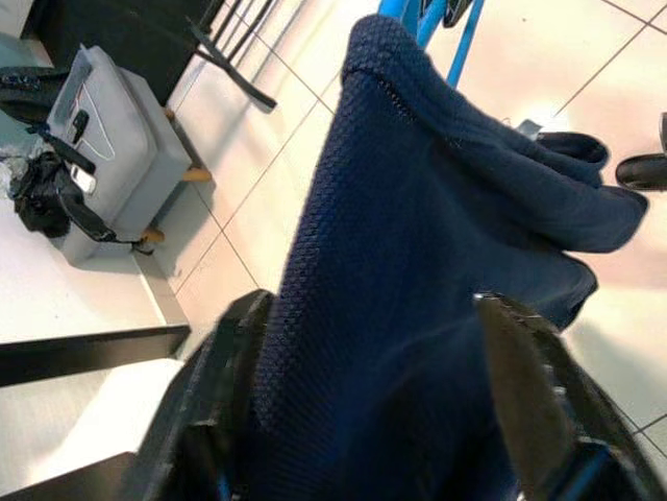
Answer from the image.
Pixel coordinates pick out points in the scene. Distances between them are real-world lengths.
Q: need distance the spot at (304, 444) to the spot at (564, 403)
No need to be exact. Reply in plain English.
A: Straight line: 5 cm.
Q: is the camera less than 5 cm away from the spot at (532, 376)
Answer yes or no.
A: no
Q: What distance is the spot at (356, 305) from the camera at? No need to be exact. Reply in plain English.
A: Maybe 8 cm.
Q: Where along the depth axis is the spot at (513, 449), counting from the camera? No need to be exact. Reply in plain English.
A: Approximately 9 cm.
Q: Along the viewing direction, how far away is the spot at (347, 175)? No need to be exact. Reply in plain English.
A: Its depth is about 8 cm.
